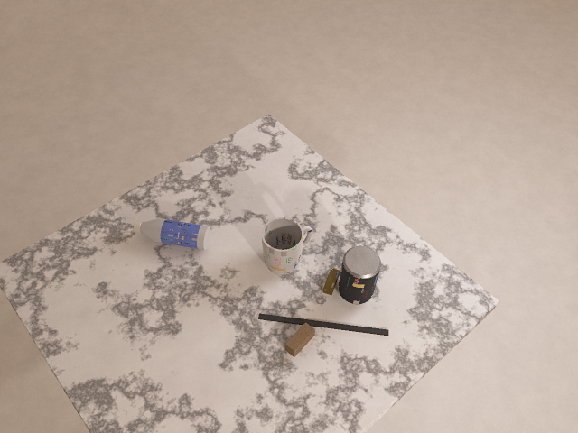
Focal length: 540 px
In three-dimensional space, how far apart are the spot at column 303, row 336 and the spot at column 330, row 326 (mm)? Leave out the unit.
70
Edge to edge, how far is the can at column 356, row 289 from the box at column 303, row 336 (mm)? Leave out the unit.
101
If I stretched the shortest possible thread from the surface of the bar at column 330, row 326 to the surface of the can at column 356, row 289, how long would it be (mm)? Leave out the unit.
48
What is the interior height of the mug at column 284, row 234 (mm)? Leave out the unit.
95
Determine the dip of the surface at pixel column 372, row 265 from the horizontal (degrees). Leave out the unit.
1
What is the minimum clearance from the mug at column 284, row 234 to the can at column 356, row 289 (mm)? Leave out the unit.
90
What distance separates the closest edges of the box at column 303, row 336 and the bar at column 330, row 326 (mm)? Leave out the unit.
7
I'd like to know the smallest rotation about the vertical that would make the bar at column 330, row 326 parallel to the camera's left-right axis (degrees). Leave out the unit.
7
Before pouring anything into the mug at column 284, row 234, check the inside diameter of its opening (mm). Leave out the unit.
78
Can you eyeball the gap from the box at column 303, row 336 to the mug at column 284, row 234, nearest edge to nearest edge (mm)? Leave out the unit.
127
